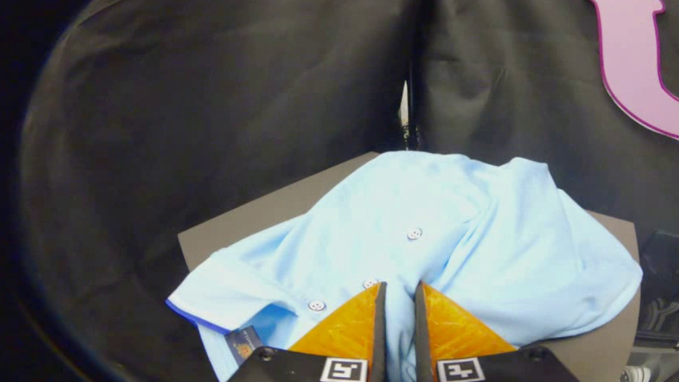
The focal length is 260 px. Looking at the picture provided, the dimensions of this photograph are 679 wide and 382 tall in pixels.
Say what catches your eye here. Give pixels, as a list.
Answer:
- dark-edged sleeve (199,304)
- grey bench (251,221)
- light blue shirt (443,239)

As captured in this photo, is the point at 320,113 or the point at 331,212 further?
the point at 320,113

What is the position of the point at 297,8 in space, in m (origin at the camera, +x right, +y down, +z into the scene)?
(-0.110, -0.378, 0.370)

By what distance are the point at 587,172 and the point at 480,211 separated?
1.222 ft

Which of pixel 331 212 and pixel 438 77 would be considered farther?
pixel 438 77

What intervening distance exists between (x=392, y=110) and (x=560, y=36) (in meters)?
0.400

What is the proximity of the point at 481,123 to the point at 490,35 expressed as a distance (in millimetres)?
217

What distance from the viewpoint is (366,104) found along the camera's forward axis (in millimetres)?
514

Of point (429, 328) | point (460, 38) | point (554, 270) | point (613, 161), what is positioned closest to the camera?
point (429, 328)

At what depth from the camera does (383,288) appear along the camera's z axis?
131 mm

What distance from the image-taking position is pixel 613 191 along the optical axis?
27.6 centimetres

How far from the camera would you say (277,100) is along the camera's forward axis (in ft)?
1.464

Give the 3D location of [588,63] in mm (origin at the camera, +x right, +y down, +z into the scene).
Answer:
(377, -245, 226)

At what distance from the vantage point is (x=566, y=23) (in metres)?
0.217

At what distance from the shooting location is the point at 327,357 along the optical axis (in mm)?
70

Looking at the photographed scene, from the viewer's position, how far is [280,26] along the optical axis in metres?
0.380

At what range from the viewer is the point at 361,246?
0.616 feet

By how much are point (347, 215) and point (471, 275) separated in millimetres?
114
